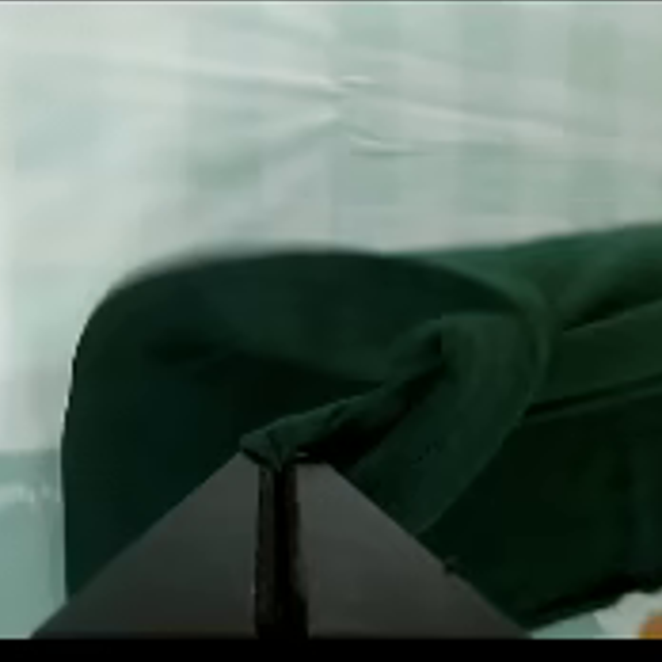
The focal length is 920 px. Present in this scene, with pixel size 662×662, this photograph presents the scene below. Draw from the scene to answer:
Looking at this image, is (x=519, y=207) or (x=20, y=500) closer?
(x=20, y=500)

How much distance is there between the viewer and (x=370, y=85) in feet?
1.53

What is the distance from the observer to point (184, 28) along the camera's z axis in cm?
42.1

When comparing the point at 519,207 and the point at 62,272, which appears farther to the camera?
the point at 519,207

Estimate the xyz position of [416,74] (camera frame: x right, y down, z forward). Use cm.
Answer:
(4.5, -13.4, 48.0)

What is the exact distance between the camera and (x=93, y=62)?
40.0 cm

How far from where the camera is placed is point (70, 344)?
392 mm

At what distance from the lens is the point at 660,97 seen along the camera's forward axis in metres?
0.56

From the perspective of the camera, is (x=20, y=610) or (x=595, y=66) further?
(x=595, y=66)

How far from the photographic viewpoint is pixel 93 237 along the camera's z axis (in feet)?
1.30

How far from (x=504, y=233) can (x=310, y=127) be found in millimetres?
127

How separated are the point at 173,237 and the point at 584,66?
27.2 cm

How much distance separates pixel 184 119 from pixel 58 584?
21.5cm

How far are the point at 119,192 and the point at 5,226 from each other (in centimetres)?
5.2

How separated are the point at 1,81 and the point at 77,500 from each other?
0.597 ft

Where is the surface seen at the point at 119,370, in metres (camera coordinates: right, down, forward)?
(-0.093, 0.018, 0.400)

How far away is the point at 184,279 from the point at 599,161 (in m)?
0.27

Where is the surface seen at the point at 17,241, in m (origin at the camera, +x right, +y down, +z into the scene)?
(-0.133, -0.038, 0.382)

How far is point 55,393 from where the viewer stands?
1.271 feet

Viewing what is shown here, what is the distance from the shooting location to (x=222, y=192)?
0.43m

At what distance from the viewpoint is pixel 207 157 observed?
42.4cm
